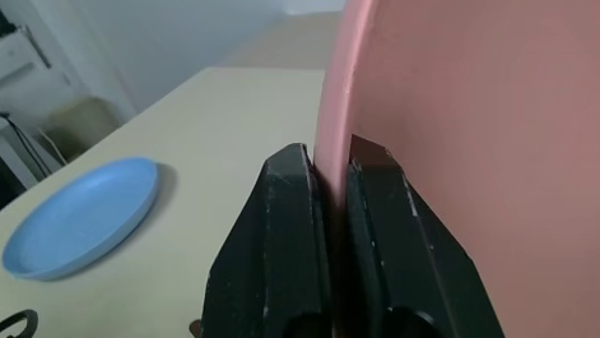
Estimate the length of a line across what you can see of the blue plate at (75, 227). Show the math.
Real size ≈ 19.2 cm
Edges: (11, 272), (157, 170)
Size in the image = √((157 − 11)² + (272 − 170)²) = 178 px
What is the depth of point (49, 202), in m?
0.649
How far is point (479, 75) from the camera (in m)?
0.133
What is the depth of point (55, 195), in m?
0.656
